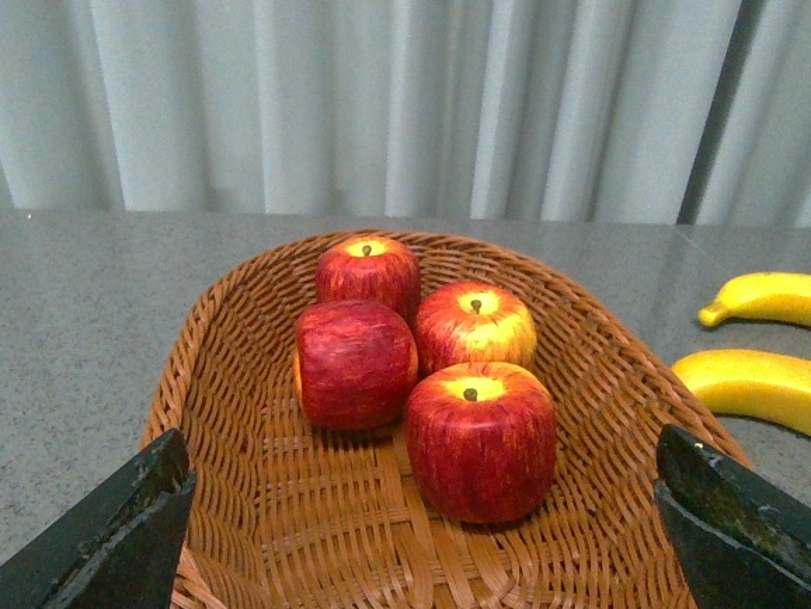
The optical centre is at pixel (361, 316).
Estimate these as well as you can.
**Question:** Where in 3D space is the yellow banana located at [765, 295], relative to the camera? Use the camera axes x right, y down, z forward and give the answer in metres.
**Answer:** (0.315, -0.017, 0.433)

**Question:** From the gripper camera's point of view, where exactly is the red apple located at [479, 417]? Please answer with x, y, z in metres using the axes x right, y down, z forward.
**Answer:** (0.049, 0.041, 0.231)

